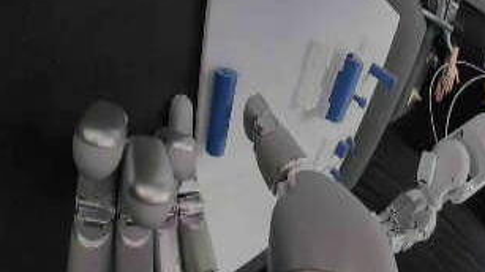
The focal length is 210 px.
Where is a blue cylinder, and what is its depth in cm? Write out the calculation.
Pixel: (348, 84)
Opposite edges: (331, 121), (356, 56)
Size in pixels = √((356 − 331)² + (121 − 56)²) = 70 px
True size ≈ 6.2 cm
Distance = focal length × true size ÷ size in pixels = 210 × 6.2 ÷ 70 = 18.6 cm
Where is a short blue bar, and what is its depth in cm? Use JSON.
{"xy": [221, 111], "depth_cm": 13.2}
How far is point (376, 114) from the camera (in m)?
0.454
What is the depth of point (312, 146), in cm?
26.8
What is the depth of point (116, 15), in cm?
8.7
